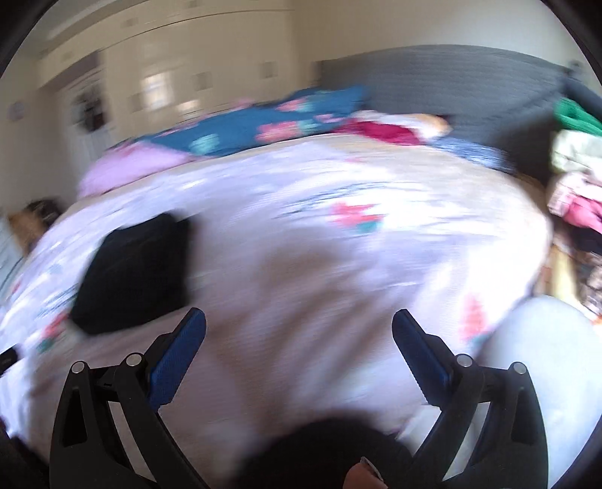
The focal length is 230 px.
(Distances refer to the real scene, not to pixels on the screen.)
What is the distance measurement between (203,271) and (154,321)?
94 mm

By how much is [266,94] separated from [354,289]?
2.938 m

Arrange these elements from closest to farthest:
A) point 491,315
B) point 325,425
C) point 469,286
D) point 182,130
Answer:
point 325,425
point 491,315
point 469,286
point 182,130

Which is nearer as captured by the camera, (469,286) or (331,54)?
(469,286)

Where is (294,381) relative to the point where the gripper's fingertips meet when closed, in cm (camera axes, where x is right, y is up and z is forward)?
(-0.5, -6.3, 2.1)

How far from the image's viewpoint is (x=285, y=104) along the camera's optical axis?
109.7cm

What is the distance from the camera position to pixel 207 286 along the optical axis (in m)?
0.249

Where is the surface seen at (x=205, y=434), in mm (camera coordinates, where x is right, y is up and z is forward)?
(-70, -140, 120)

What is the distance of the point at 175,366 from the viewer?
0.070m

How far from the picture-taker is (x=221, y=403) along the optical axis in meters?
0.139

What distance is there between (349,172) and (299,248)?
0.289 meters

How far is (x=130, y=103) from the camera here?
1.699 metres

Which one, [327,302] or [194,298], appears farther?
[194,298]

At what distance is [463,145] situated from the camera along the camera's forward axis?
2.358 ft

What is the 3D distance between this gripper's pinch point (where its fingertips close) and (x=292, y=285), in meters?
0.097

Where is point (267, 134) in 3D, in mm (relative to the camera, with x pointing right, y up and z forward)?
(-152, 549, 1018)

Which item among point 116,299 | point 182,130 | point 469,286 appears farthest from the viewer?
point 182,130

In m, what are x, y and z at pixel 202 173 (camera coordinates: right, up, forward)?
(-0.303, 0.231, 0.658)

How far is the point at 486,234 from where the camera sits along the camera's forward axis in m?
0.260

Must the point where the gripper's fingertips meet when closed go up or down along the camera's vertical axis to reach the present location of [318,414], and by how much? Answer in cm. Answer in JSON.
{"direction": "down", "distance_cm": 8.0}

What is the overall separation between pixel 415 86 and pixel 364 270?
4.345 ft

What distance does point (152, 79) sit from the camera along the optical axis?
65.99 inches

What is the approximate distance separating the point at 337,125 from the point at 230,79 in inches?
75.09

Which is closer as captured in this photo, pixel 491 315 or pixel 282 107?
pixel 491 315

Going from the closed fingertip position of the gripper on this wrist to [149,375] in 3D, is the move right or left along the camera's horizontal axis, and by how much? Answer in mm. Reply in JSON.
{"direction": "left", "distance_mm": 51}

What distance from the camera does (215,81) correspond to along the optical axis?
2034 mm

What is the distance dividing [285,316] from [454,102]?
1245mm
